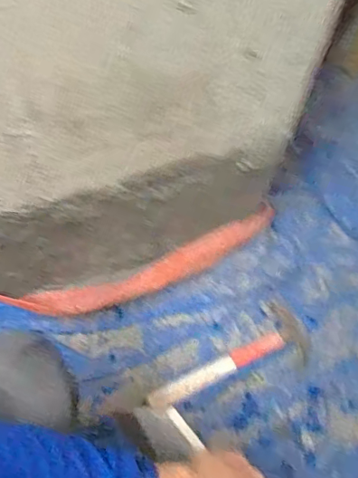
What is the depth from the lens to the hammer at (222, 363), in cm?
84.0
